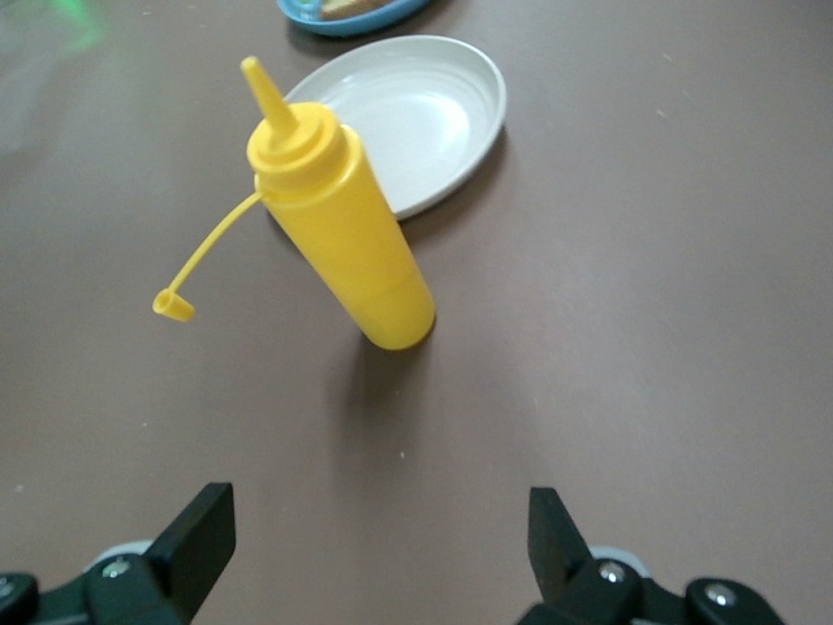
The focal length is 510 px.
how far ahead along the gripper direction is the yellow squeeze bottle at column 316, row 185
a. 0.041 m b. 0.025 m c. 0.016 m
a
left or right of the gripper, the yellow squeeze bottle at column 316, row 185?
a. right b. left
b
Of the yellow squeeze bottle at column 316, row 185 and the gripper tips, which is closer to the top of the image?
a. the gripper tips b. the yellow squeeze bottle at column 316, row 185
b
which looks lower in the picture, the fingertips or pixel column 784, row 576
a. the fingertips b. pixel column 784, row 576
b
